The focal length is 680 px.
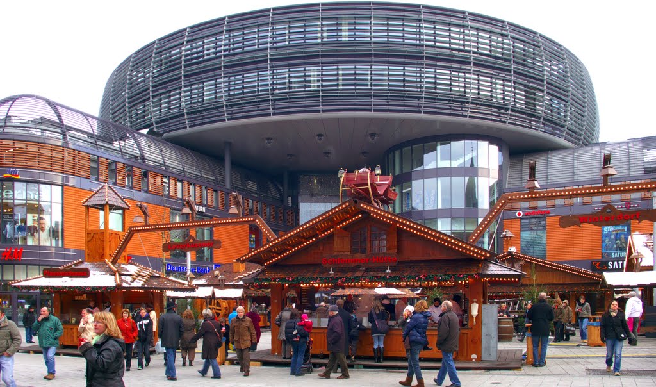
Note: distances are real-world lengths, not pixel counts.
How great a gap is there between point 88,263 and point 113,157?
849 inches

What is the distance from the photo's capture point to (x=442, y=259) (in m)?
17.9

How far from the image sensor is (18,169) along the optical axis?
3794 centimetres

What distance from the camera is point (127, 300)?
24.5m

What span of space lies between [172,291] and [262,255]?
735 cm

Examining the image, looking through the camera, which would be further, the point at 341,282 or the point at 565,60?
the point at 565,60

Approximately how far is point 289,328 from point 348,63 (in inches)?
1321

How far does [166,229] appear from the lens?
23359mm

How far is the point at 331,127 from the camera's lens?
51.4 m

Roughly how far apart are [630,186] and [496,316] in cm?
492

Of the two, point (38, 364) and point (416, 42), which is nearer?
point (38, 364)

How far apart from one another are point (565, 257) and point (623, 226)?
15.4 feet

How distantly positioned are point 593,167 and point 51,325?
4614 centimetres

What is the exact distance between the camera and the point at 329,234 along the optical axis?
63.4 feet

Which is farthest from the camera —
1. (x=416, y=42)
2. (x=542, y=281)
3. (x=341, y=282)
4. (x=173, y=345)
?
(x=416, y=42)

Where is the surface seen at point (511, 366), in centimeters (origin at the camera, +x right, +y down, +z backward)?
(429, 404, -1587)

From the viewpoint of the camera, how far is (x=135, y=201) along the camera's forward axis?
44969 millimetres

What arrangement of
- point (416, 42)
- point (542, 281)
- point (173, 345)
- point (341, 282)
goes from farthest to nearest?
point (416, 42) > point (542, 281) > point (341, 282) > point (173, 345)

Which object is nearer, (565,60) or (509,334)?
(509,334)

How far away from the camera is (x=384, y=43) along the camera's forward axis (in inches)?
1845

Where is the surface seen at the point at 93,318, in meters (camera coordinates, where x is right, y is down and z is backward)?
(-2.60, 1.39, -7.55)

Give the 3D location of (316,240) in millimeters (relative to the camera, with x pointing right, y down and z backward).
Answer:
(-322, 1354, -19516)

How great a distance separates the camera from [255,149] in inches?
2286
